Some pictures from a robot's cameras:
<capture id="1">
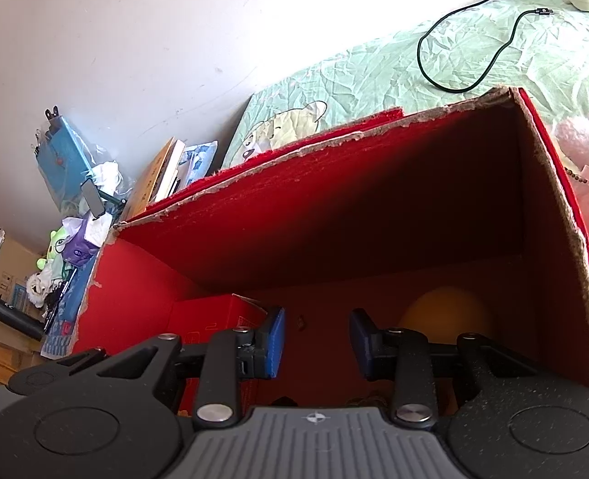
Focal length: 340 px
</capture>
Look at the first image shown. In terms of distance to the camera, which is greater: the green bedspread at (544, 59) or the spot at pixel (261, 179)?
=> the green bedspread at (544, 59)
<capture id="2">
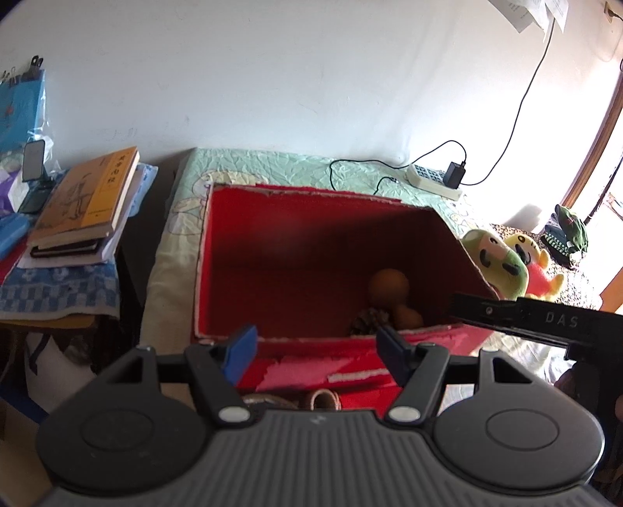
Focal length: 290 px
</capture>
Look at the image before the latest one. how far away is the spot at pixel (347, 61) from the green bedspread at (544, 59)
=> ~29.1 cm
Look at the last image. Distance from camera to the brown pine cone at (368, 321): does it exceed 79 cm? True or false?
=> false
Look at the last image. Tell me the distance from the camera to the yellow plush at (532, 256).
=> ~47.8 cm
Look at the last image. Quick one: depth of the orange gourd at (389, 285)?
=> ~36.2 cm
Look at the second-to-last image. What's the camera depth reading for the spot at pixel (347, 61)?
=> ~46.1 cm
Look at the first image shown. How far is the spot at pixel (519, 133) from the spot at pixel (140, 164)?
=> ~83.1 cm
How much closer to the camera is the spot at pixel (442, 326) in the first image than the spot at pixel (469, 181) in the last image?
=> 78.1 cm
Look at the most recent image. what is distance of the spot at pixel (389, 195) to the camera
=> ~67.0 cm
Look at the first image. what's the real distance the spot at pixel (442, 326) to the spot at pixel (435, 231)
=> ~7.0 cm
